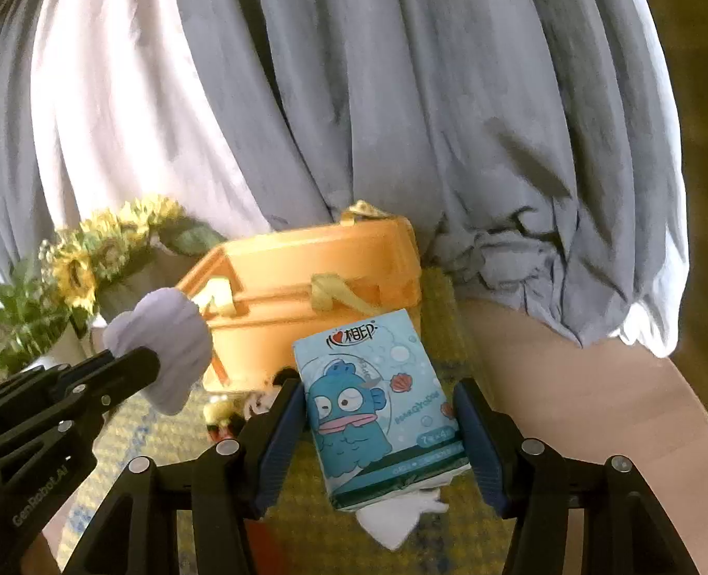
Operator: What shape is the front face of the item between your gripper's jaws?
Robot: Roughly rectangular
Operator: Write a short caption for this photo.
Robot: A robot gripper holds a blue cartoon pack in front of an open orange box.
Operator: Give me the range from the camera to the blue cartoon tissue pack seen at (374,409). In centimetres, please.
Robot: 10.5 centimetres
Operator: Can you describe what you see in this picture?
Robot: A black gripper holds a blue cartoon-printed pack above a patterned surface, with an open orange box, yellow flowers and grey and white curtains behind it.
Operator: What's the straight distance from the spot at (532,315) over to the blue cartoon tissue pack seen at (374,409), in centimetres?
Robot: 42.2 centimetres
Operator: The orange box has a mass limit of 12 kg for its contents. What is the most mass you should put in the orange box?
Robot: The orange box should hold no more than 12 kg.
